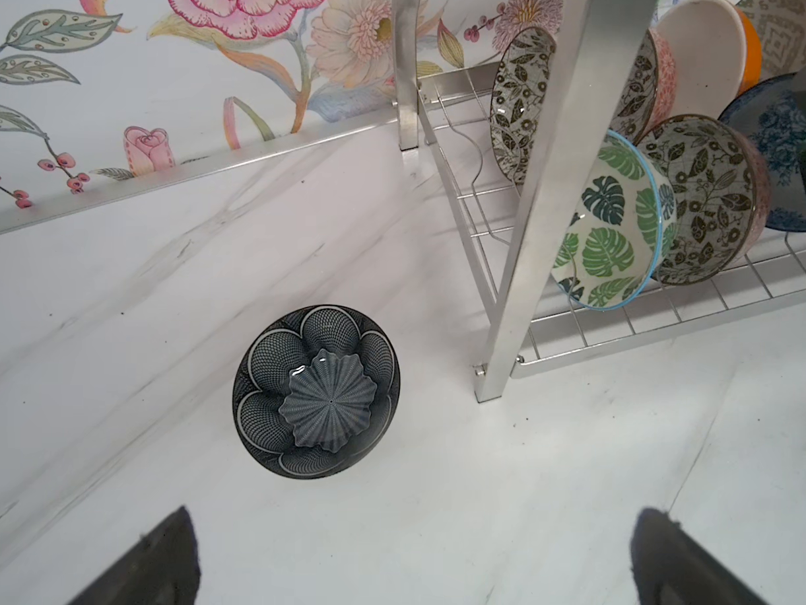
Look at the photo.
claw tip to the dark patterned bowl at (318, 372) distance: 26.3 cm
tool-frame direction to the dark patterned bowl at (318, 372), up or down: down
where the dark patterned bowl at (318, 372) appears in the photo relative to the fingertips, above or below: above
